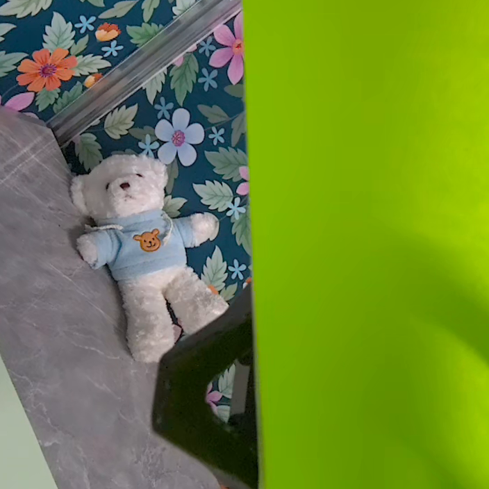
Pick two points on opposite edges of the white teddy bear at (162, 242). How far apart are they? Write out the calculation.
Actual span ≈ 18.4 cm
Opposite edges: (110, 270), (214, 216)
Span in pixels = √((214 − 110)² + (270 − 216)²) = 117 px
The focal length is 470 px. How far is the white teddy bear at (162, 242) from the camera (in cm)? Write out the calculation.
Depth = focal length × actual span ÷ span in pixels = 470 × 18.4 ÷ 117 = 73.9 cm
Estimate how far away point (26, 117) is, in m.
0.729
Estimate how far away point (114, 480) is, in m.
0.551
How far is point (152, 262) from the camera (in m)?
0.718
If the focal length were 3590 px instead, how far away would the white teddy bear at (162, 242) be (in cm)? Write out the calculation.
Depth = focal length × actual span ÷ span in pixels = 3590 × 18.4 ÷ 117 = 564.6 cm
